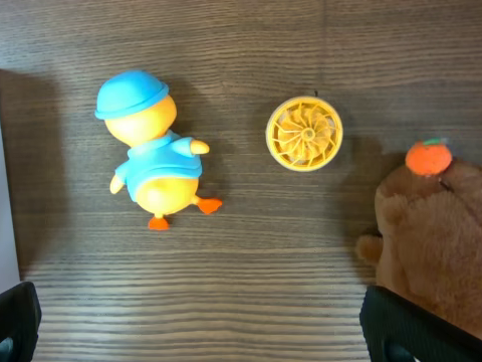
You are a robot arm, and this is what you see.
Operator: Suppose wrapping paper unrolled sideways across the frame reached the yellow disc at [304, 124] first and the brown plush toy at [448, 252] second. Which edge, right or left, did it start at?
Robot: left
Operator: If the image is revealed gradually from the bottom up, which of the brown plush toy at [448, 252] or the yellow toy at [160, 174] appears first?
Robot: the brown plush toy
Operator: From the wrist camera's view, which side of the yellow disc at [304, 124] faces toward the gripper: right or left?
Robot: left
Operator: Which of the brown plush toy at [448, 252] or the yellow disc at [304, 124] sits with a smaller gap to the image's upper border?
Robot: the yellow disc
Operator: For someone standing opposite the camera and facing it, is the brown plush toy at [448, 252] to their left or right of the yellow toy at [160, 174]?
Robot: left
